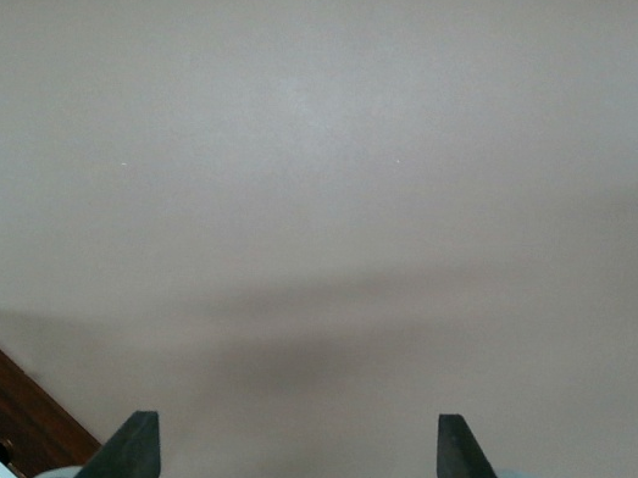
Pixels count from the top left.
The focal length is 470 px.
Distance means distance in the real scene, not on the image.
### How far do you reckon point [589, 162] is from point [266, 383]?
About 49.5 cm

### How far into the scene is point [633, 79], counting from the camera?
About 55.4 cm

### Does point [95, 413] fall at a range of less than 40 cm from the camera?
Nope

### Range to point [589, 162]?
About 57.1 cm

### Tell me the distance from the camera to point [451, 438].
About 13.0 cm

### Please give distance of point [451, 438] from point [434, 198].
About 47.4 cm

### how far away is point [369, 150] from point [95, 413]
About 49.7 cm

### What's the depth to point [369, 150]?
About 57.1 cm

